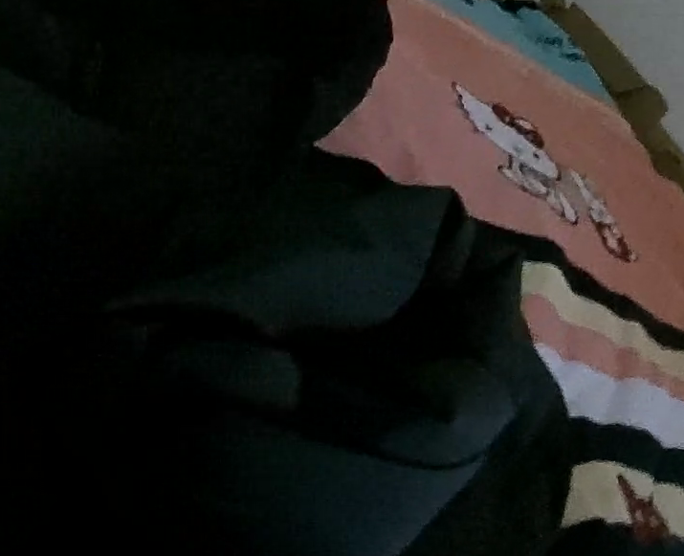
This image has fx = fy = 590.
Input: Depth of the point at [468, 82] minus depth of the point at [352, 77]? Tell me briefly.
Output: About 14.1 inches further away.
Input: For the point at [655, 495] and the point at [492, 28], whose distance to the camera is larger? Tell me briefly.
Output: Looks like the point at [492, 28].
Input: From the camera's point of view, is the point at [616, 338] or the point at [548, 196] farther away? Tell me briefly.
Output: I think the point at [548, 196].
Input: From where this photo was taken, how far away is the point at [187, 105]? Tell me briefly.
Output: 11.0 inches from the camera.
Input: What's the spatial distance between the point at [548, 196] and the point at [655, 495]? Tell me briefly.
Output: About 12.8 inches, straight-line.
